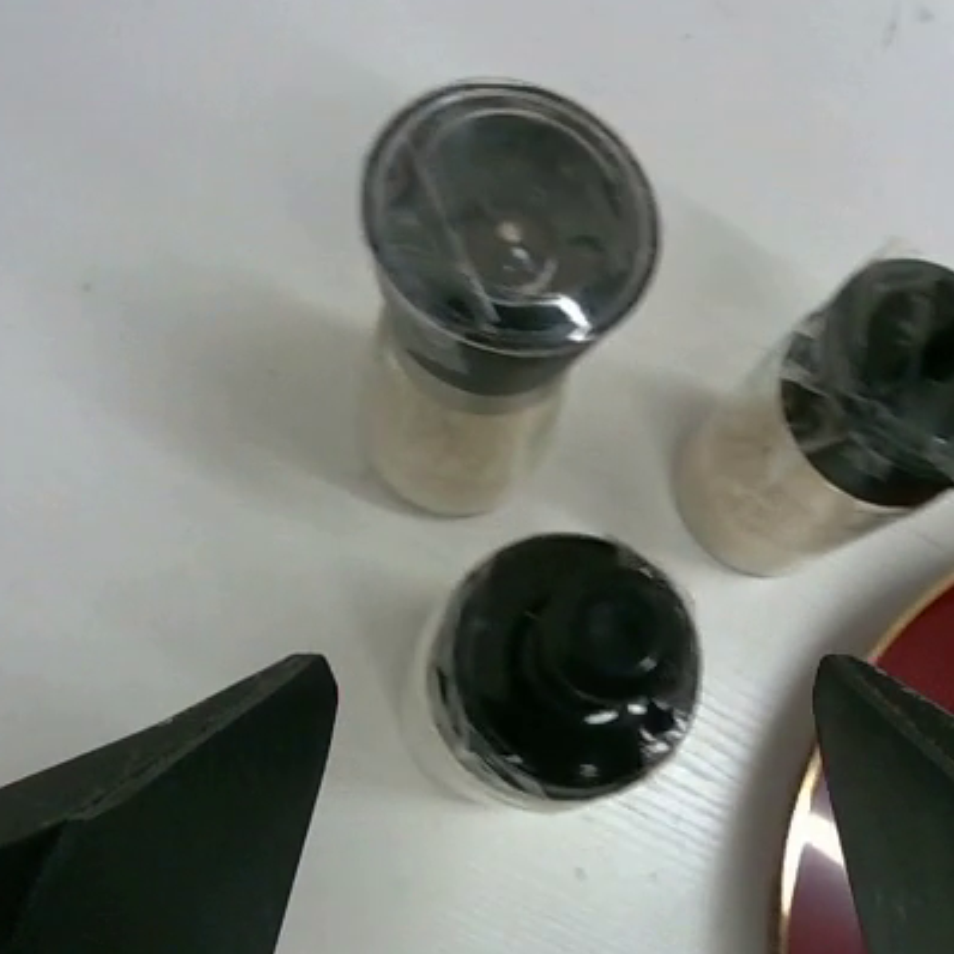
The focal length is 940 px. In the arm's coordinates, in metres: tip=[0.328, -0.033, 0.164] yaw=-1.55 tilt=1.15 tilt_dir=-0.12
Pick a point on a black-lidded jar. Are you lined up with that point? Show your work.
Black-lidded jar: at (564, 665)
Spot straight below the gripper: (529, 700)
Offset right in the image: about 0.004 m
Offset up in the image: about 0.006 m
Image right, in the arm's axes = (cos(yaw), sin(yaw)) = (cos(-1.55), sin(-1.55)) = (0.021, -1.000)
Image up, in the arm's axes = (-sin(yaw), cos(yaw)) = (1.000, 0.021)
Move = offset right * image right + offset up * image up = 0.004 * (0.021, -1.000) + 0.006 * (1.000, 0.021) = (0.006, -0.004) m
Target = tip + move = (0.328, -0.033) + (0.006, -0.004) = (0.334, -0.037) m
Length of the move = sqrt(0.006^2 + (-0.004)^2) = 0.007 m
Lined up (within 0.02 m)? 0.007 < 0.02, so yes
